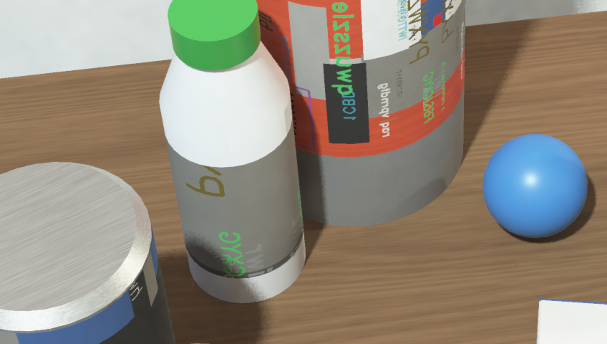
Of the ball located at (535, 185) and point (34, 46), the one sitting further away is point (34, 46).
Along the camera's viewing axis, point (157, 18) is 78 centimetres out.
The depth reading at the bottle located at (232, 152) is 54 centimetres.
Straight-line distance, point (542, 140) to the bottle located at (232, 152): 13 centimetres.
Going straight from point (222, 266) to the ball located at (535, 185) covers 12 centimetres.
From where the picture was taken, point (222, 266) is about 59 centimetres away.
